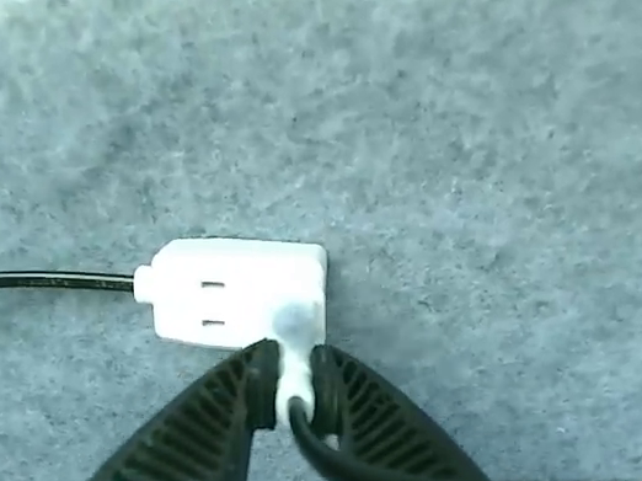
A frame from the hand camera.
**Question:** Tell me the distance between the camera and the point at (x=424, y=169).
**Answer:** 6.2 in

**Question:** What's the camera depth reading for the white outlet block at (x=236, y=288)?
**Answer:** 6.2 in

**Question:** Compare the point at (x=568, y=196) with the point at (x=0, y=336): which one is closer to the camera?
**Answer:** The point at (x=568, y=196)

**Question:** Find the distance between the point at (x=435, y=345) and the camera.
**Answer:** 6.9 in

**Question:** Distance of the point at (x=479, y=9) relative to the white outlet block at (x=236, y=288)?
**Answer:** 3.8 in

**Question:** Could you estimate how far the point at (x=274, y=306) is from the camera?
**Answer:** 6.0 in

